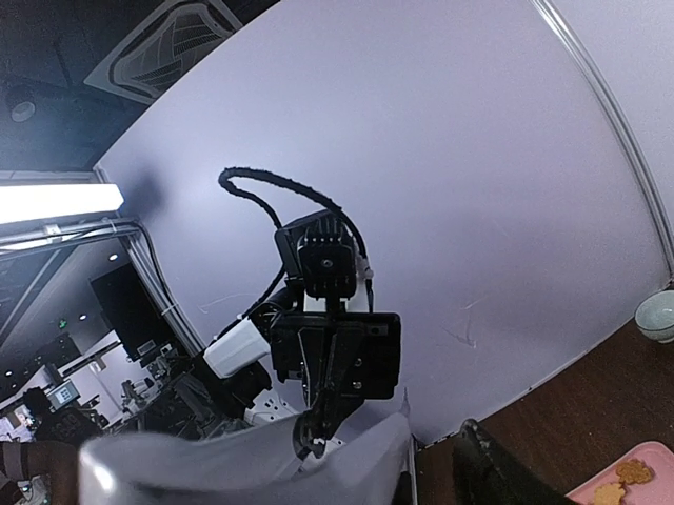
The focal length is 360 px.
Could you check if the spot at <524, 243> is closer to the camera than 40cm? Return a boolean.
False
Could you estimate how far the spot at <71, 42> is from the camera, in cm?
I'd estimate 140.4cm.
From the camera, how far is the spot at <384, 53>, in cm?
59.7cm.
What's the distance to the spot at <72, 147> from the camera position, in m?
Its depth is about 2.100m.
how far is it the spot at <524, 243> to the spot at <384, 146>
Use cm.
They're about 32.3cm apart.
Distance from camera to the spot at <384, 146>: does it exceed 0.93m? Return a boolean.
False
